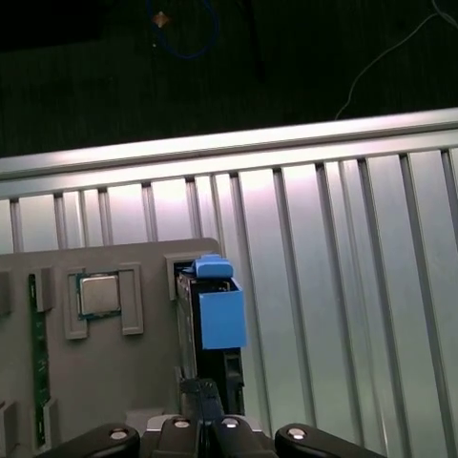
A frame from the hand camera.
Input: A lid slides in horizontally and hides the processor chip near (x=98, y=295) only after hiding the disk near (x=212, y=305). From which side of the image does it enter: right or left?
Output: Right
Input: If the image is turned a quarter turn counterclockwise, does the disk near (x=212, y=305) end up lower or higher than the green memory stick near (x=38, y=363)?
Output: Higher
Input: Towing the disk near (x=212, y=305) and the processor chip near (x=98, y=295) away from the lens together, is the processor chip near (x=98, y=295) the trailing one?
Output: No
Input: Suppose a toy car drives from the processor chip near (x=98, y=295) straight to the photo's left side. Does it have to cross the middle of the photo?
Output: No
